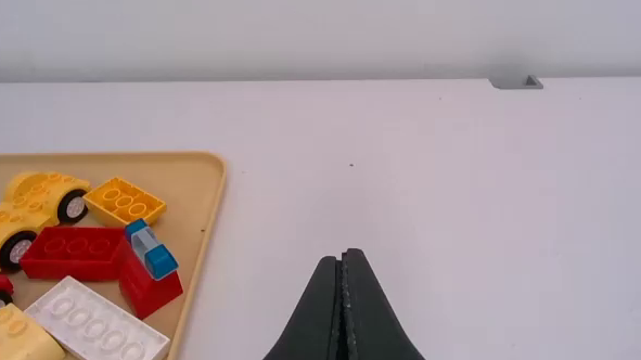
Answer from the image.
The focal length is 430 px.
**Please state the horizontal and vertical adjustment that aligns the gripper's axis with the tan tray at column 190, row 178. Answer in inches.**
left: 5.5 inches, then down: 5.8 inches

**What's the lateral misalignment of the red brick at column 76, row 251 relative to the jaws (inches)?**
left: 7.4 inches

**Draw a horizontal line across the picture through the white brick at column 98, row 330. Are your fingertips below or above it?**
above

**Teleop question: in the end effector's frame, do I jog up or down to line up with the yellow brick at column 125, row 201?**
down

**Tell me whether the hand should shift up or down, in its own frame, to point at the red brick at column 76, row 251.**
down

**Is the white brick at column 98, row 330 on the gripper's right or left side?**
left

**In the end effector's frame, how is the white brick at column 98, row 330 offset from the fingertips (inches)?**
left: 5.8 inches, then down: 6.0 inches, then forward: 4.0 inches

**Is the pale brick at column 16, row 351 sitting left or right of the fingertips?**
left

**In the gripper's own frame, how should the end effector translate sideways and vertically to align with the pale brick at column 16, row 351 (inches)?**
left: 7.3 inches, then down: 6.0 inches

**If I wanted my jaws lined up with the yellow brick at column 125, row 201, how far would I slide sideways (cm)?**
left: 17.3 centimetres

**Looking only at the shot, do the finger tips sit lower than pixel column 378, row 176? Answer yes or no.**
yes

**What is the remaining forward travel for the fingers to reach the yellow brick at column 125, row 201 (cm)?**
20.6 centimetres

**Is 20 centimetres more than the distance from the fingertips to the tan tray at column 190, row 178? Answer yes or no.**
no

